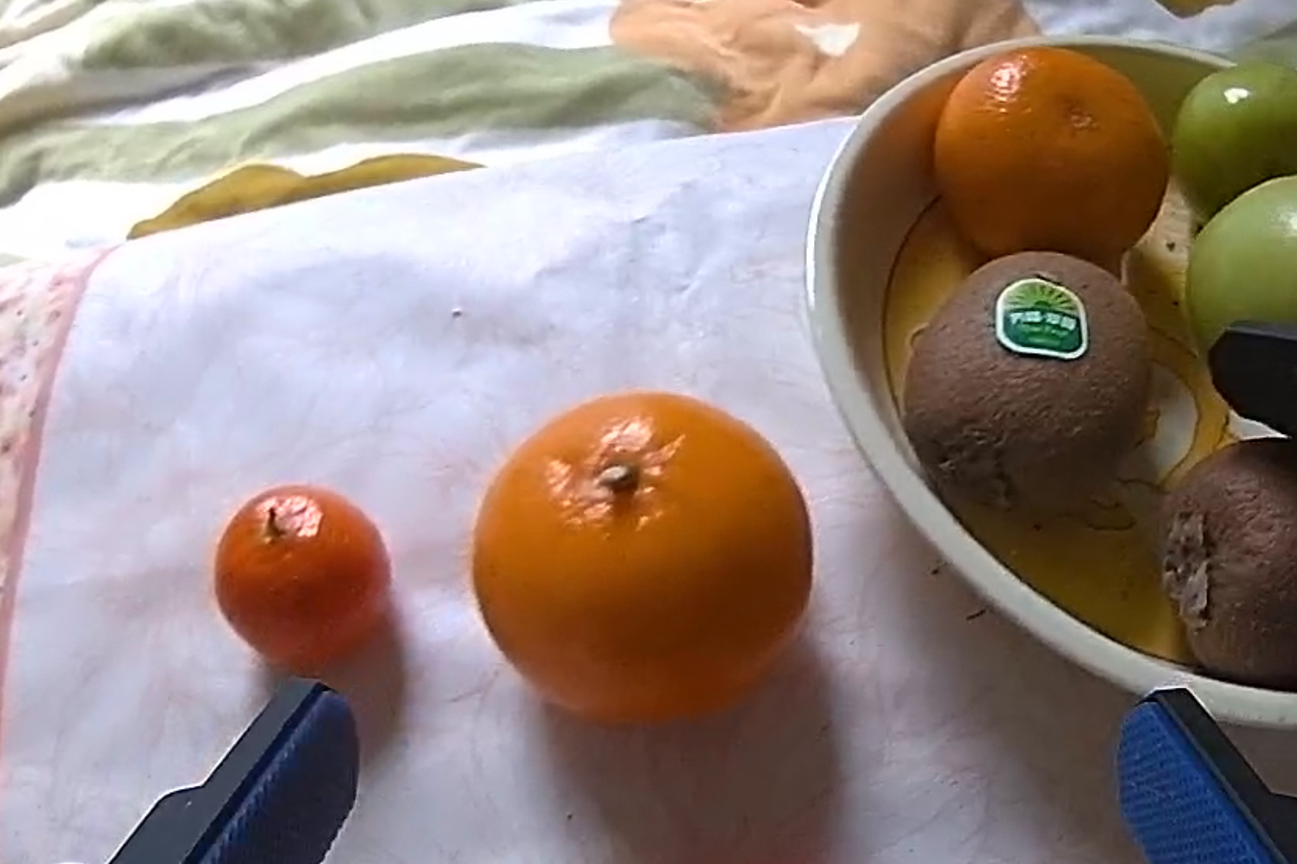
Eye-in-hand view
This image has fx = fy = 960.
real distance the green apple at (1294,249) to the kiwi at (1026,383) = 59 mm
the kiwi at (1026,383) width estimate = 48 mm
